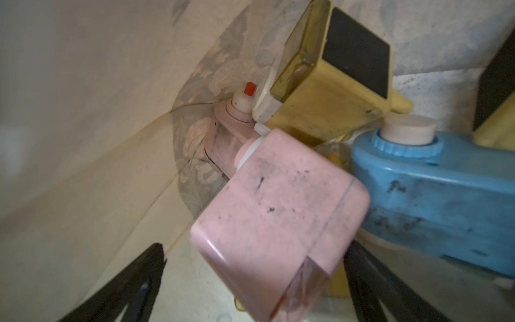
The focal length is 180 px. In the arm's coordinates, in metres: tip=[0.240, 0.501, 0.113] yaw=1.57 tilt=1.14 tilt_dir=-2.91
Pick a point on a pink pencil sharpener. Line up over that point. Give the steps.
Pink pencil sharpener: at (278, 212)
Going straight down, the gripper lands at: (252, 256)
Offset right in the image ~ 0.021 m
Offset up in the image ~ 0.014 m
Image right, in the arm's axes = (cos(yaw), sin(yaw)) = (cos(1.57), sin(1.57)) = (0.001, 1.000)
Image up, in the arm's axes = (-sin(yaw), cos(yaw)) = (-1.000, 0.001)
Move = offset right * image right + offset up * image up = 0.021 * (0.001, 1.000) + 0.014 * (-1.000, 0.001) = (-0.014, 0.021) m
Target = tip + move = (0.240, 0.501) + (-0.014, 0.021) = (0.226, 0.522) m
Distance to move = sqrt((-0.014)**2 + 0.021**2) = 0.025 m
Lined up before the move (within 0.02 m)? 0.025 >= 0.02, so no
